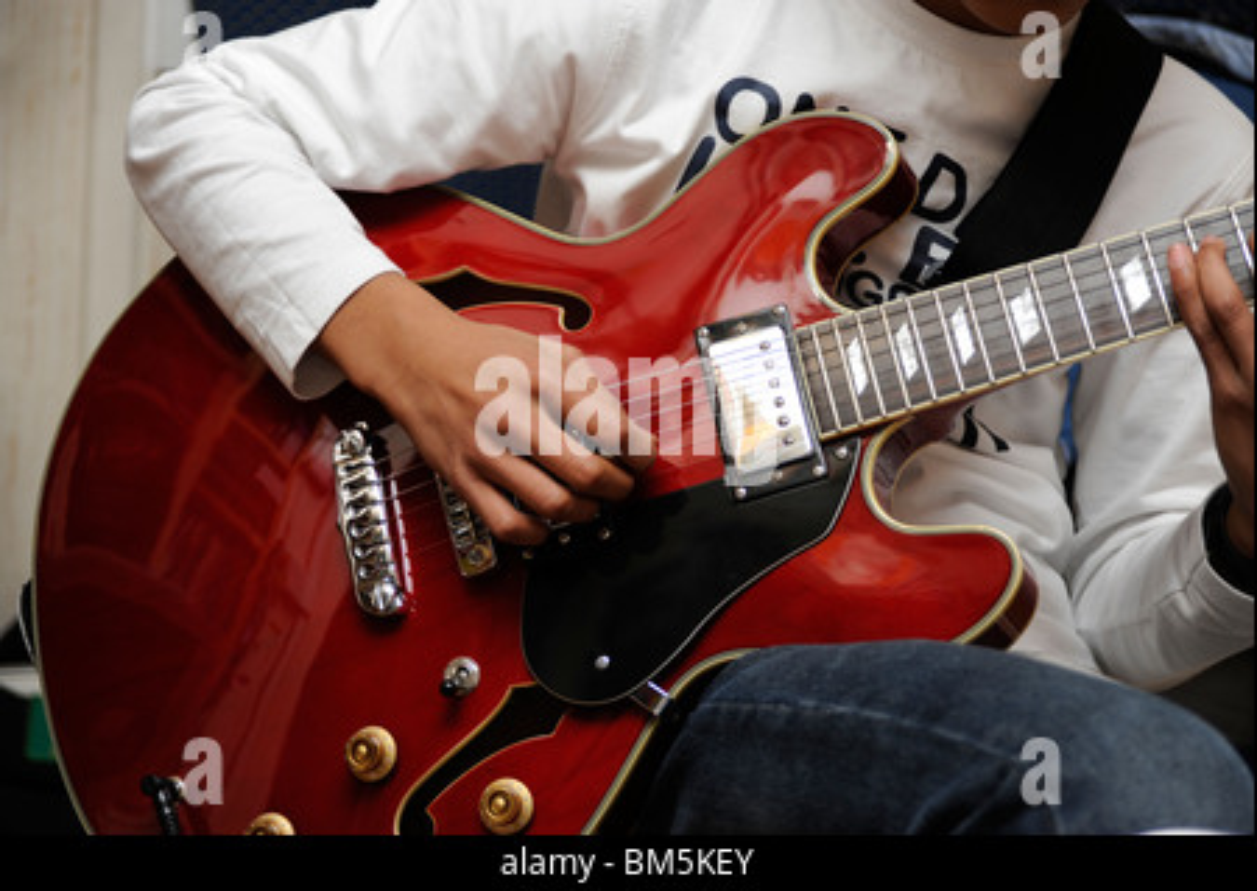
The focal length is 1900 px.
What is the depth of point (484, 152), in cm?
100.3
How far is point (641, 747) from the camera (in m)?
0.859
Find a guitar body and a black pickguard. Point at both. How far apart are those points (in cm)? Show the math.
Guitar body: at (272, 585), depth ≈ 92.9 cm
Black pickguard: at (660, 579), depth ≈ 87.7 cm
Difference across the image ≈ 18.9 cm
Depth difference = 92.9 − 87.7 = 5.2 cm
Total distance = √(difference across the image² + depth difference²) = √(18.9² + 5.2²) = 19.6 cm
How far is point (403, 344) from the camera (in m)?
0.918
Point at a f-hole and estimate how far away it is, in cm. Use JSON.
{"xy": [509, 297], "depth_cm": 94.5}
